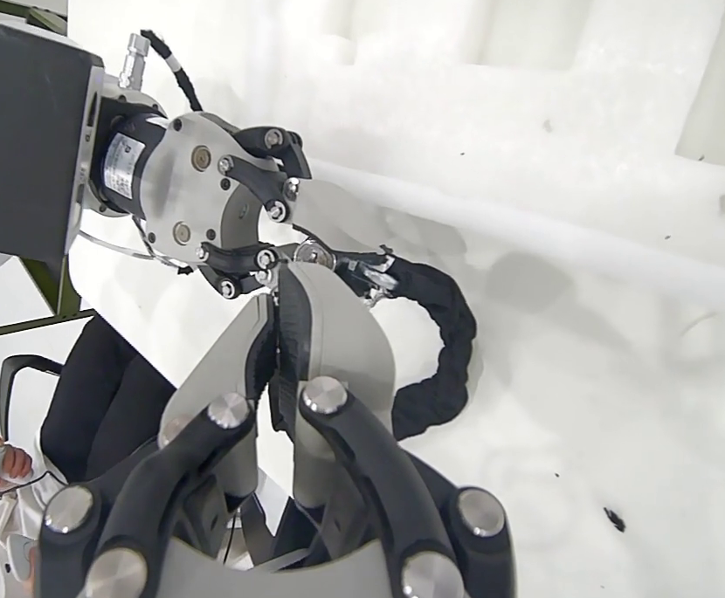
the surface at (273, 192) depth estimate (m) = 0.18
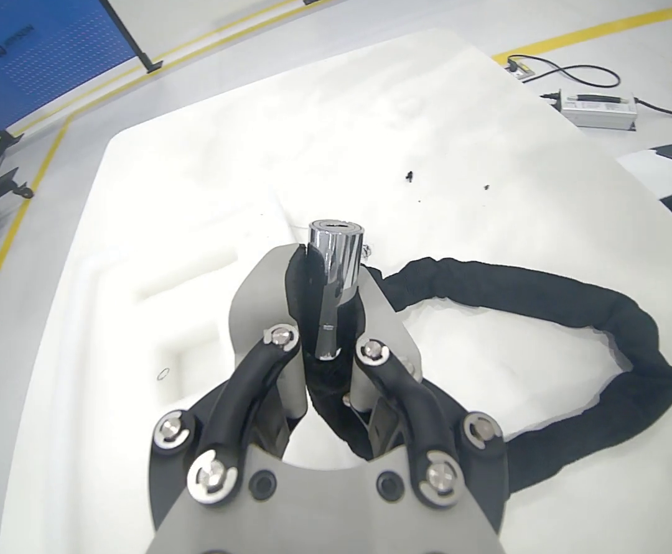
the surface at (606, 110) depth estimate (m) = 0.98
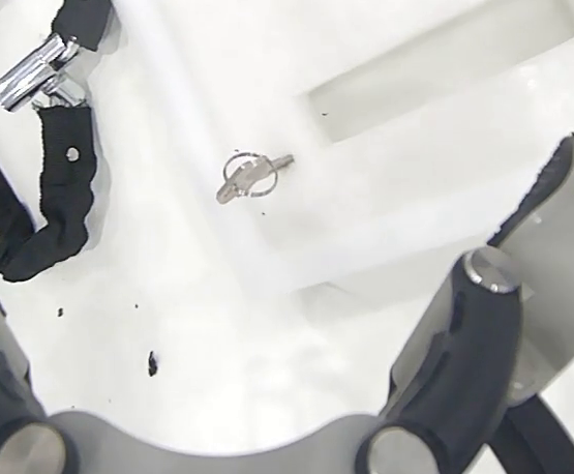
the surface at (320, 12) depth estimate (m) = 0.17
